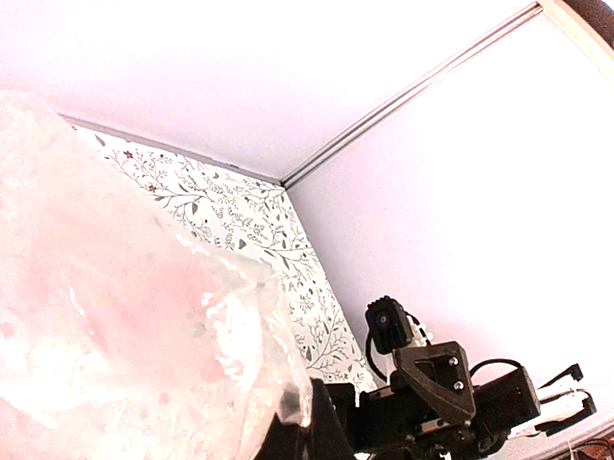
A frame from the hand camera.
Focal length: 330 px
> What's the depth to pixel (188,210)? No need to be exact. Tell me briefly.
Pixel (188,210) sits 56cm from the camera.
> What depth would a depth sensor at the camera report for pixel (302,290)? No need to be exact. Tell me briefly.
Looking through the camera, pixel (302,290) is about 72cm away.
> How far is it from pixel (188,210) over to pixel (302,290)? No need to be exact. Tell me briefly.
The direct distance between pixel (188,210) and pixel (302,290) works out to 31cm.
